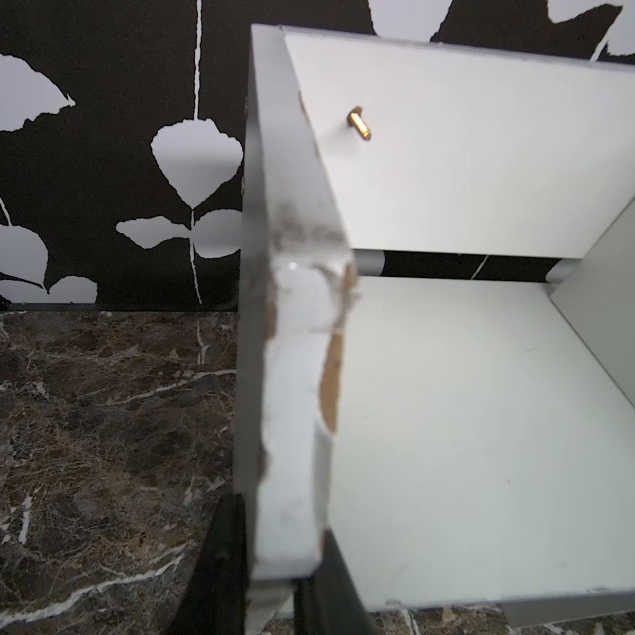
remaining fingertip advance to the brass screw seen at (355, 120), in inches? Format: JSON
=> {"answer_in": 3.5}
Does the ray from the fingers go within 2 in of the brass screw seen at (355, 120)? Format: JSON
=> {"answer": false}
